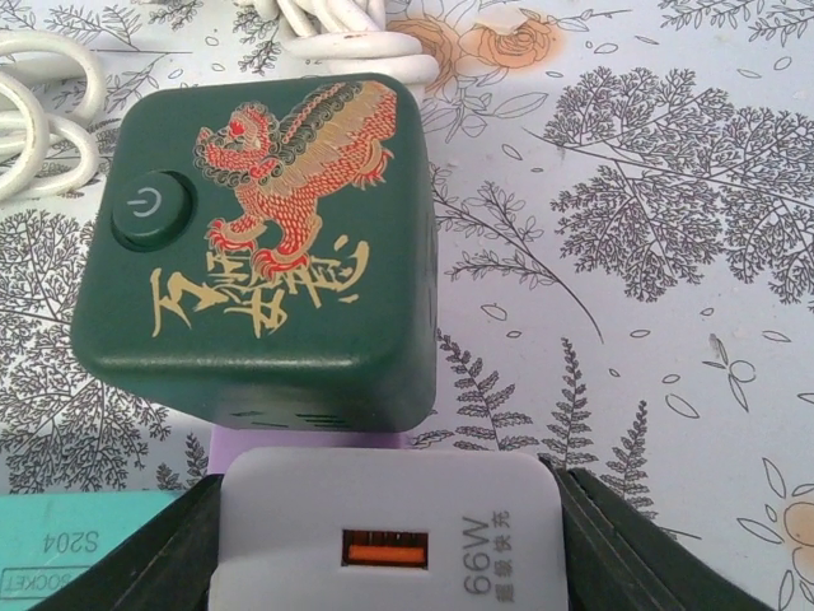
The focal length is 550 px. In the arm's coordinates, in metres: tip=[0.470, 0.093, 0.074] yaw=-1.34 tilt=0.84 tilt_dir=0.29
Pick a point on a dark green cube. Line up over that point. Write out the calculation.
Dark green cube: pixel (253, 318)
Spot straight below the gripper: (396, 504)
Gap right in the image: about -0.019 m
Gap up in the image: about 0.025 m
Image right, in the arm's axes = (cos(yaw), sin(yaw)) = (cos(-1.34), sin(-1.34)) = (0.229, -0.973)
Image up, in the arm's axes = (-sin(yaw), cos(yaw)) = (0.973, 0.229)
Move = gap right * image right + gap up * image up = -0.019 * (0.229, -0.973) + 0.025 * (0.973, 0.229) = (0.020, 0.024) m
New position = tip + move = (0.470, 0.093) + (0.020, 0.024) = (0.490, 0.117) m
Distance to move = sqrt(0.020^2 + 0.024^2) = 0.031 m
Lined up to begin with (within 0.02 m)? 0.031 >= 0.02, so no
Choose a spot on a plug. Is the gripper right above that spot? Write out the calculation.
Plug: pixel (365, 528)
Spot straight below the gripper: (396, 504)
Gap right in the image: about -0.003 m
Gap up in the image: about -0.003 m
Image right, in the arm's axes = (cos(yaw), sin(yaw)) = (cos(-1.34), sin(-1.34)) = (0.229, -0.973)
Image up, in the arm's axes = (-sin(yaw), cos(yaw)) = (0.973, 0.229)
Move = gap right * image right + gap up * image up = -0.003 * (0.229, -0.973) + (-0.003) * (0.973, 0.229) = (-0.004, 0.002) m
New position = tip + move = (0.470, 0.093) + (-0.004, 0.002) = (0.466, 0.095) m
Distance to move = sqrt((-0.004)^2 + 0.002^2) = 0.004 m
Lined up (within 0.02 m)? 0.004 < 0.02, so yes
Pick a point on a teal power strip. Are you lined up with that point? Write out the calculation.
Teal power strip: pixel (32, 537)
Spot straight below the gripper: (396, 504)
Gap right in the image: about -0.094 m
Gap up in the image: about -0.006 m
Image right, in the arm's axes = (cos(yaw), sin(yaw)) = (cos(-1.34), sin(-1.34)) = (0.229, -0.973)
Image up, in the arm's axes = (-sin(yaw), cos(yaw)) = (0.973, 0.229)
Move = gap right * image right + gap up * image up = -0.094 * (0.229, -0.973) + (-0.006) * (0.973, 0.229) = (-0.027, 0.090) m
New position = tip + move = (0.470, 0.093) + (-0.027, 0.090) = (0.443, 0.183) m
Distance to move = sqrt((-0.027)^2 + 0.090^2) = 0.094 m
Lined up (within 0.02 m)? 0.094 >= 0.02, so no
